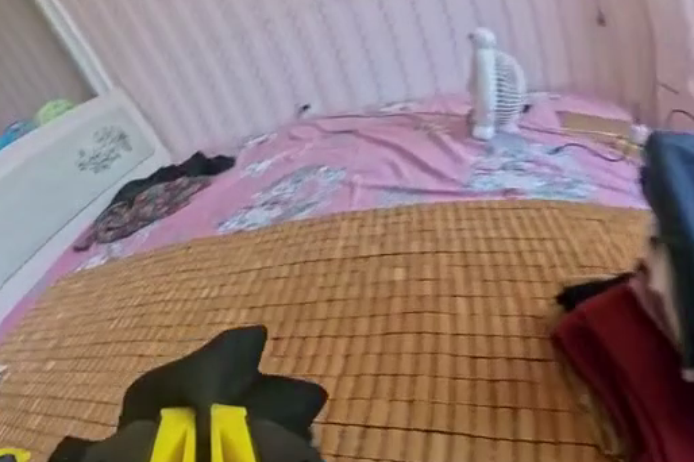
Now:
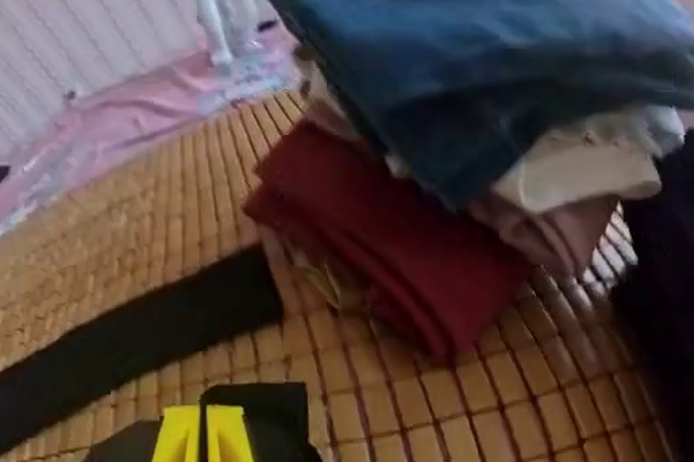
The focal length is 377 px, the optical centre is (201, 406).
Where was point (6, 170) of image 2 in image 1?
[229, 162]
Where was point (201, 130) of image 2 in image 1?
[477, 207]
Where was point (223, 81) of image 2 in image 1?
[486, 159]
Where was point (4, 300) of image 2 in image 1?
[250, 300]
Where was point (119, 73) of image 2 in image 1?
[359, 102]
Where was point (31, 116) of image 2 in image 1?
[259, 116]
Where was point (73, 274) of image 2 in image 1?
[342, 307]
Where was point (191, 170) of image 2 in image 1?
[468, 250]
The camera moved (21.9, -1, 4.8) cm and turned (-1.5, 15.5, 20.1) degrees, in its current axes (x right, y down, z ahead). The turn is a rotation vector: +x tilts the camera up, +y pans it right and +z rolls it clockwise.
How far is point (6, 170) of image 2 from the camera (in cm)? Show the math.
Match in image 1: (229, 162)
Lens distortion: too large to triangulate
Estimated depth ≈ 140.9 cm
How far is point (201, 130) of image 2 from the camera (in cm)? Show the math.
Match in image 1: (477, 207)
Lens distortion: too large to triangulate
Estimated depth ≈ 67.2 cm
